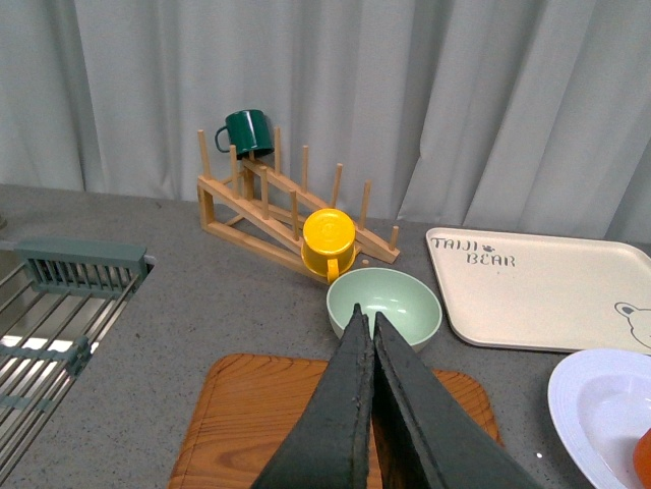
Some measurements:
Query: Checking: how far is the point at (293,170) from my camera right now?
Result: 721 millimetres.
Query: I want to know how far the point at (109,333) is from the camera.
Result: 496 millimetres.
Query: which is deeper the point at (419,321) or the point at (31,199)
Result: The point at (31,199).
